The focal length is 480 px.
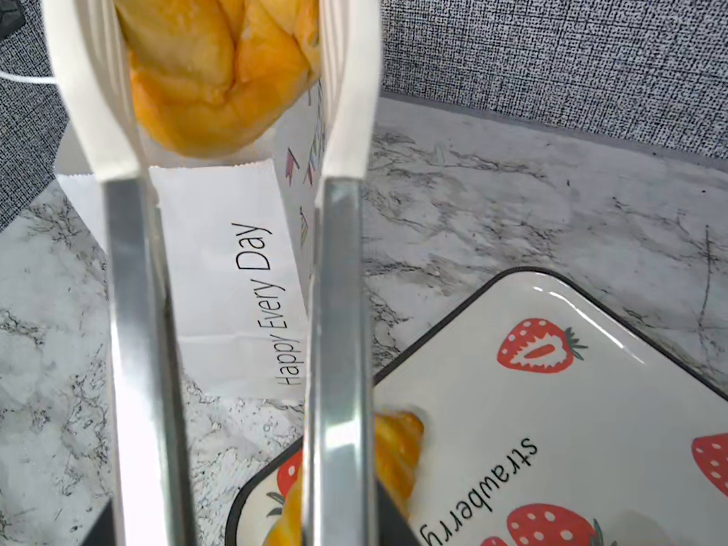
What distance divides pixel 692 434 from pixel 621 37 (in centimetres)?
35.6

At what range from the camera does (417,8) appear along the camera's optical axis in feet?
1.907

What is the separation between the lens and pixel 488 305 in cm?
46.6

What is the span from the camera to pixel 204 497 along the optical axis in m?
0.388

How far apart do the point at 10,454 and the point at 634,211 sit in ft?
2.090

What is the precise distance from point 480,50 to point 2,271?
25.09 inches

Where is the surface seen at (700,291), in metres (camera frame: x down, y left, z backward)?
(0.010, -0.275, -0.486)

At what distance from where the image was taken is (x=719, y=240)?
0.513 m

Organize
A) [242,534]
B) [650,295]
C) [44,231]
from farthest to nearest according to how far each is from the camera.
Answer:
[44,231], [650,295], [242,534]

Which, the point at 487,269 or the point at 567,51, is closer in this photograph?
the point at 487,269

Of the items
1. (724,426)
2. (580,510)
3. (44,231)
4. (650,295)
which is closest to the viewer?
(580,510)

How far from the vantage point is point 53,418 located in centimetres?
41.6

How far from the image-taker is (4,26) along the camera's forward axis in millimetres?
228

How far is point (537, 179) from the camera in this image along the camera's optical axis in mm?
559

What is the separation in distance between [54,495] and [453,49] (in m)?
0.621

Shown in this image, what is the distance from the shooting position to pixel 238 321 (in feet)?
1.055

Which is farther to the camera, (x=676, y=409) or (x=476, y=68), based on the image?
(x=476, y=68)

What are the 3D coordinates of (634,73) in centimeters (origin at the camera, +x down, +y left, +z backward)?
(-20.0, -27.5, -56.0)

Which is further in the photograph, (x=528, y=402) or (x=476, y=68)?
(x=476, y=68)

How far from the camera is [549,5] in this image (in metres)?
0.535

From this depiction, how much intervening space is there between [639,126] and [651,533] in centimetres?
39.5

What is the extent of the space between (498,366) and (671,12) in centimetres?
36.1

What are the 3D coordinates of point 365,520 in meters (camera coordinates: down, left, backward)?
(0.029, 0.001, -0.065)
